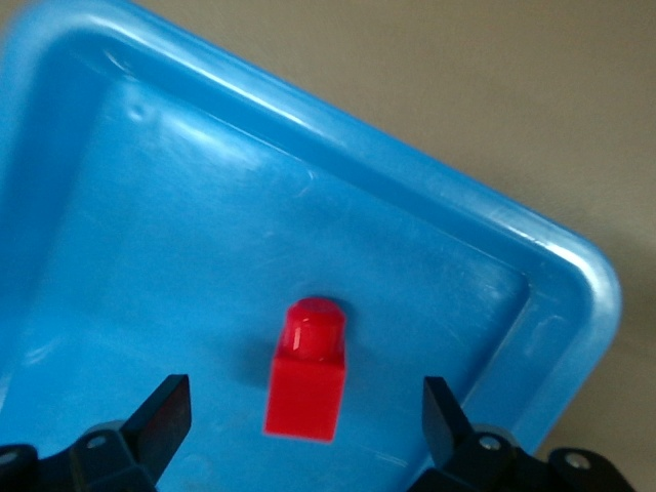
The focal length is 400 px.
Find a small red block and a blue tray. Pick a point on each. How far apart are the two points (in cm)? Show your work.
Small red block: at (308, 374), depth ≈ 16.7 cm
Blue tray: at (154, 205), depth ≈ 18.1 cm
Gap across the image ≈ 10.2 cm
Depth gap = 18.1 − 16.7 = 1.4 cm
Straight-line distance = √(gap across the image² + depth gap²) = √(10.2² + 1.4²) = 10.3 cm
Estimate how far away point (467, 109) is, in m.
0.171
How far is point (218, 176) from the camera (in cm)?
17.8
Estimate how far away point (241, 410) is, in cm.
20.4
